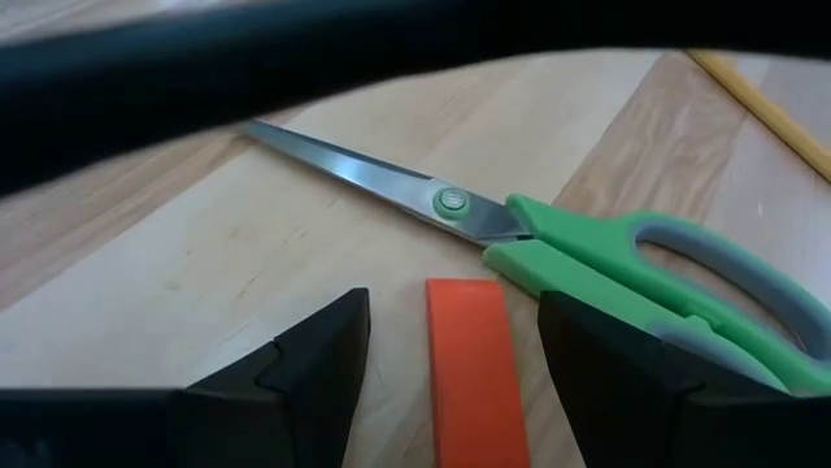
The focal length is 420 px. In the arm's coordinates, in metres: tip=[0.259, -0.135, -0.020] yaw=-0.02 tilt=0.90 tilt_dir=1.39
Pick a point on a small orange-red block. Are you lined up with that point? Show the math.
Small orange-red block: at (474, 371)
Where the gripper would land if lowered straight down: (457, 311)
Offset right in the picture ≈ 0.000 m
Offset up in the picture ≈ -0.017 m
Picture right, in the arm's axes = (cos(yaw), sin(yaw)) = (cos(-0.02), sin(-0.02)) = (1.000, -0.020)
Picture up, in the arm's axes = (-sin(yaw), cos(yaw)) = (0.020, 1.000)
Move = offset right × picture right + offset up × picture up = 0.000 × (1.000, -0.020) + (-0.017) × (0.020, 1.000) = (0.000, -0.017) m
Target = tip + move = (0.259, -0.135) + (0.000, -0.017) = (0.259, -0.152) m
Length of the move = √(0.000² + (-0.017)²) = 0.017 m
Lined up (within 0.02 m)? 0.017 < 0.02, so yes
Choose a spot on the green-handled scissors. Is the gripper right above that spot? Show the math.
Green-handled scissors: at (610, 261)
Where the gripper would land if lowered straight down: (457, 311)
Offset right in the picture ≈ 0.040 m
Offset up in the picture ≈ 0.013 m
Picture right, in the arm's axes = (cos(yaw), sin(yaw)) = (cos(-0.02), sin(-0.02)) = (1.000, -0.020)
Picture up, in the arm's axes = (-sin(yaw), cos(yaw)) = (0.020, 1.000)
Move = offset right × picture right + offset up × picture up = 0.040 × (1.000, -0.020) + 0.013 × (0.020, 1.000) = (0.040, 0.012) m
Target = tip + move = (0.259, -0.135) + (0.040, 0.012) = (0.299, -0.123) m
Length of the move = √(0.040² + 0.012²) = 0.042 m
Lined up (within 0.02 m)? 0.042 ≥ 0.02, so no
